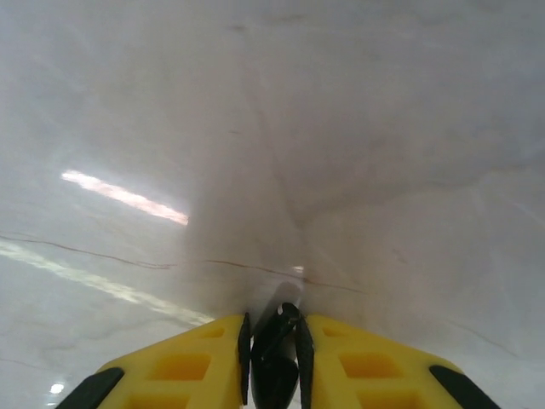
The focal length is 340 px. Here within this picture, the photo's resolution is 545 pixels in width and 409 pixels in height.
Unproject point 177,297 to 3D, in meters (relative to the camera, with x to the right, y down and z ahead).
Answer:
(-0.025, 0.025, 0.091)

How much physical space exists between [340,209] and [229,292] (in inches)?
1.45

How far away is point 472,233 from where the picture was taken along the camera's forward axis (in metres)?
0.07

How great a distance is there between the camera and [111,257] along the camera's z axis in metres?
0.09

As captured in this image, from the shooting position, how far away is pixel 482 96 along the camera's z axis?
6.2cm

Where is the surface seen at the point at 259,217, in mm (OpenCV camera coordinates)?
(-2, 3, 78)

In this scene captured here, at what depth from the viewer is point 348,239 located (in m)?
0.08

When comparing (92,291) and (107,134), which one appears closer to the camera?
(107,134)

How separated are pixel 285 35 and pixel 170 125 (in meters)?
0.03

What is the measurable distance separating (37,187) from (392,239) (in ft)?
0.28

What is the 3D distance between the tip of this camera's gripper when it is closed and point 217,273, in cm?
2.4

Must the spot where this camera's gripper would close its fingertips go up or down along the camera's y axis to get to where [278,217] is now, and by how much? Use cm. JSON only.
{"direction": "up", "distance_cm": 3.2}

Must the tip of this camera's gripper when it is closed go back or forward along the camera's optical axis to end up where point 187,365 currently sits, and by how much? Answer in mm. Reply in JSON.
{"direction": "back", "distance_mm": 23}

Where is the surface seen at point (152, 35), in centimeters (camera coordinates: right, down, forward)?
(-2.2, -3.2, 6.2)

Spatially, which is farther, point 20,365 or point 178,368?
point 20,365

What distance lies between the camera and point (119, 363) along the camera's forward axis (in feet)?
0.21

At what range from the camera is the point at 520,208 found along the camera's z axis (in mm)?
71

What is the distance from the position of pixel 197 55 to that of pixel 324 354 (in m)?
0.06

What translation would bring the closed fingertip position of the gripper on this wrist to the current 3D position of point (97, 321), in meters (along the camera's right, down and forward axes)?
(-0.052, -0.001, 0.005)

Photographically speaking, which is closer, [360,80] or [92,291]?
[360,80]

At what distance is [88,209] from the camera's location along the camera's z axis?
0.264 ft

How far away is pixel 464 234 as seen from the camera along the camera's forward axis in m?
0.07

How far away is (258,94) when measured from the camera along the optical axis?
66 millimetres

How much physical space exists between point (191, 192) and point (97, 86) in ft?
0.09
